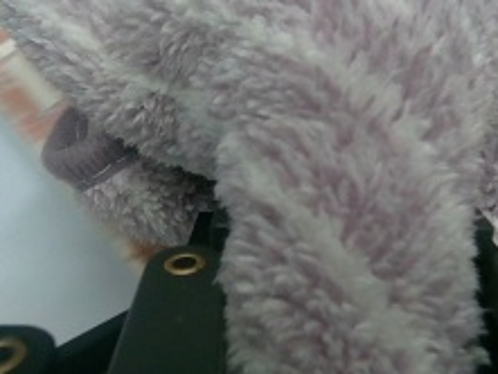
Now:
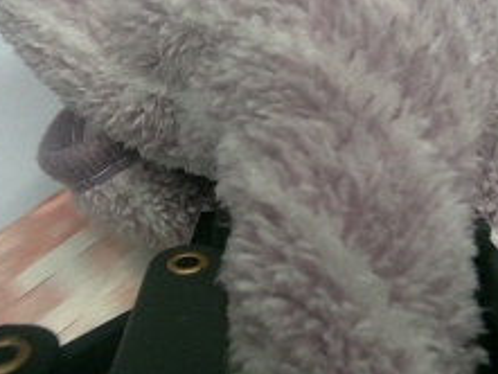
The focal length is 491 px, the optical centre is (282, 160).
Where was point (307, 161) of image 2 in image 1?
moved
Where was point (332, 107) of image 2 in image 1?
moved
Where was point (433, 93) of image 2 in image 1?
moved
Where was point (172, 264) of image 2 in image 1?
on the gripper
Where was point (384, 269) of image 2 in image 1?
moved
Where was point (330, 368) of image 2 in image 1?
moved
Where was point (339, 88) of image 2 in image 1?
moved
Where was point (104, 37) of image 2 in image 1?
moved
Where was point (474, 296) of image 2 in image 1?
on the gripper
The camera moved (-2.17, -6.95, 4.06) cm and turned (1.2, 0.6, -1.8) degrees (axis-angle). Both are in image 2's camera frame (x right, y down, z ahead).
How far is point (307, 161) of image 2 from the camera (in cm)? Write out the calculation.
Same point in image 1: it moved, so can't triangulate
Depth by eye ~ 6.6 cm
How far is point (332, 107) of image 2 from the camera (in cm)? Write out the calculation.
Same point in image 1: it moved, so can't triangulate
Depth by eye ~ 6.8 cm
